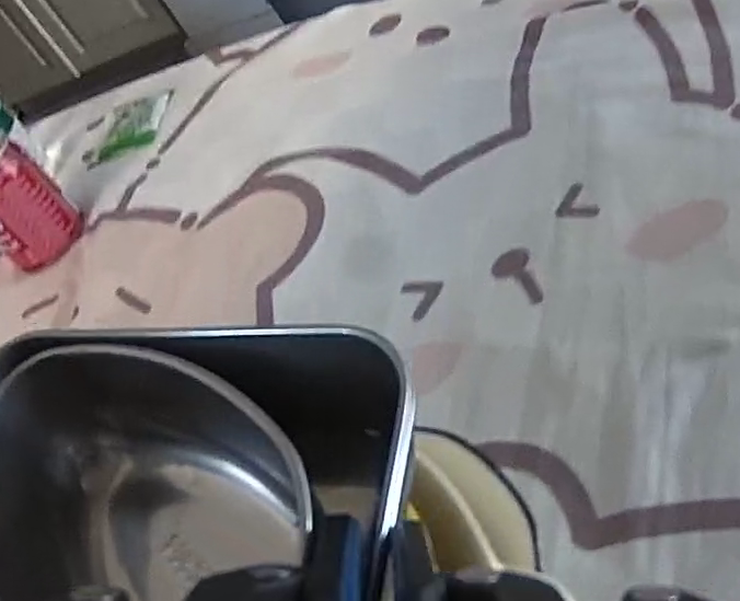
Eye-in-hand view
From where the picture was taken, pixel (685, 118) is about 16 inches away.
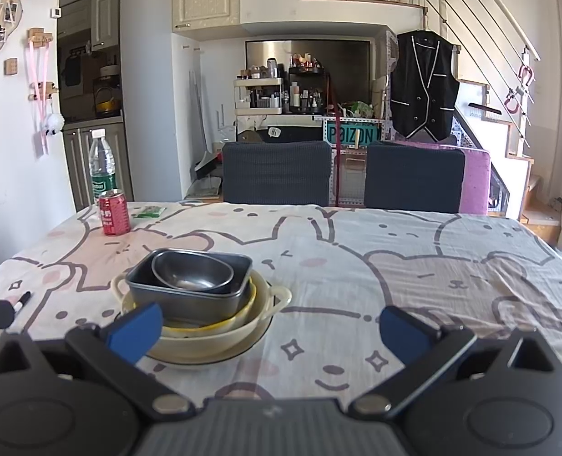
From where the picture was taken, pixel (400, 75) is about 76 inches away.
